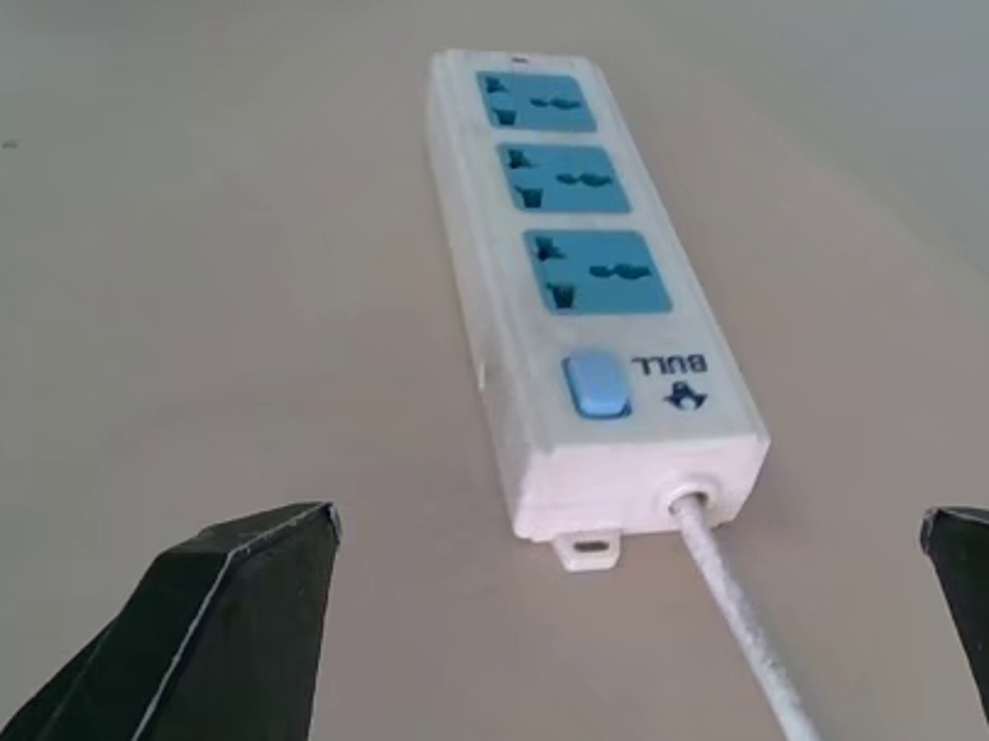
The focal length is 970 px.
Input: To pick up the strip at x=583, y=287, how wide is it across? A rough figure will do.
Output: Best guess: 6 centimeters.
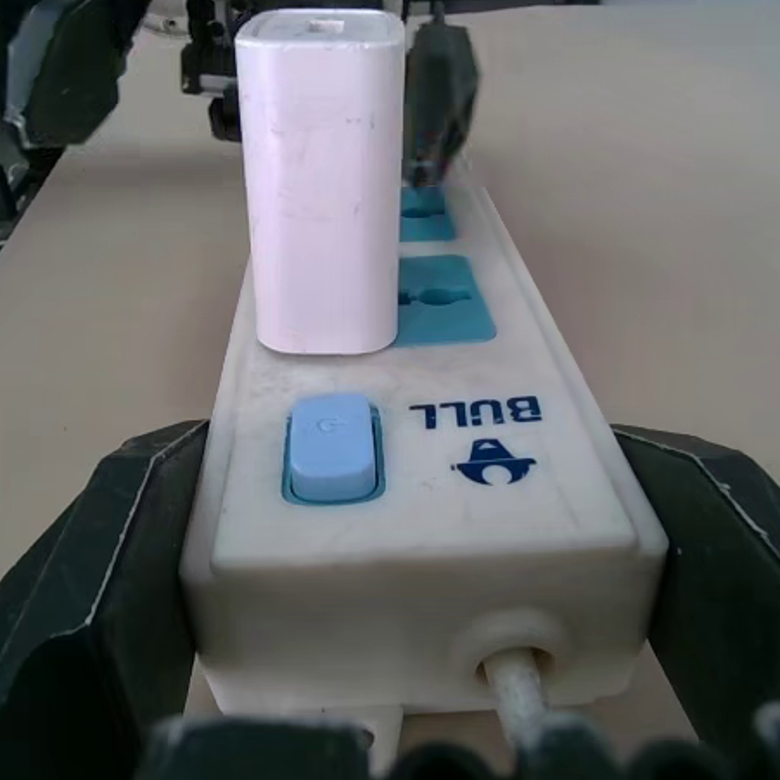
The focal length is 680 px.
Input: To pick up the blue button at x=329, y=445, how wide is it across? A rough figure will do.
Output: Best guess: 1 centimeter.
